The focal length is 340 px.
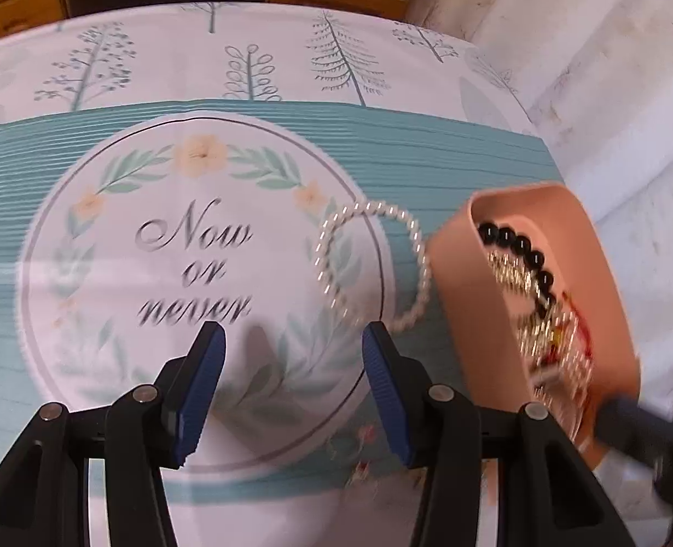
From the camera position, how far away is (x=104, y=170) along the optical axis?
0.154m

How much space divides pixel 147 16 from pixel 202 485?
14.25 inches

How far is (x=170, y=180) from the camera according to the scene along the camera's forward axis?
16.5 centimetres

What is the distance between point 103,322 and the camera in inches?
5.18

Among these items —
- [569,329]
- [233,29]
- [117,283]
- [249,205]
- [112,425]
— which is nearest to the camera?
[112,425]

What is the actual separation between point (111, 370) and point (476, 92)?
37.4 cm

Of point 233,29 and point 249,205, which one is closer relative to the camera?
point 249,205

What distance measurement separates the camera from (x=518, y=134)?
28.3cm

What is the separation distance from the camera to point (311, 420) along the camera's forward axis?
14.8 centimetres

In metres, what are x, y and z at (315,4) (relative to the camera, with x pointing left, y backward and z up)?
(0.028, -0.601, 0.621)

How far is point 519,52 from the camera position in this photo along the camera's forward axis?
1.378 feet

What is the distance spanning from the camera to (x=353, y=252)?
18.2cm

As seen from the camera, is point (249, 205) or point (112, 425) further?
point (249, 205)

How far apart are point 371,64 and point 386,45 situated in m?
0.049

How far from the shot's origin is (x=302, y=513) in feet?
0.429

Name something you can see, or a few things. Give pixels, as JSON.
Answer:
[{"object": "pearl bracelet", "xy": [372, 270]}]

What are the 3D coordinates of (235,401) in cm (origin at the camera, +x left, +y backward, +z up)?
(4.4, -14.1, -5.9)

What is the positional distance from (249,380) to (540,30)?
60.1 centimetres
